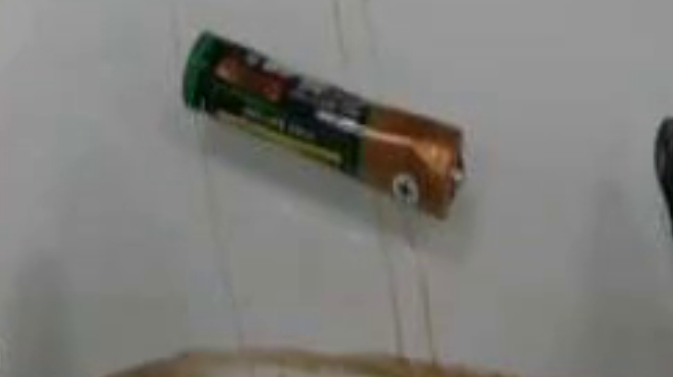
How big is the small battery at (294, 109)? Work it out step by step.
Real size ≈ 4.2 cm
Edges: (186, 64), (462, 179)
Size in pixels = √((462 − 186)² + (179 − 64)²) = 299 px
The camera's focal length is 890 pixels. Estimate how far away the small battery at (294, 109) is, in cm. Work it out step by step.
Depth = focal length × real size / size in pixels = 890 × 4.2 / 299 = 12.5 cm
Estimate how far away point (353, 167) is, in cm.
12.7
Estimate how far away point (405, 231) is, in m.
0.127
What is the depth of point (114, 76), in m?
0.149
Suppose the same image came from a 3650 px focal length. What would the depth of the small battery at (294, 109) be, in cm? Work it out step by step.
Depth = focal length × real size / size in pixels = 3650 × 4.2 / 299 = 51.3 cm
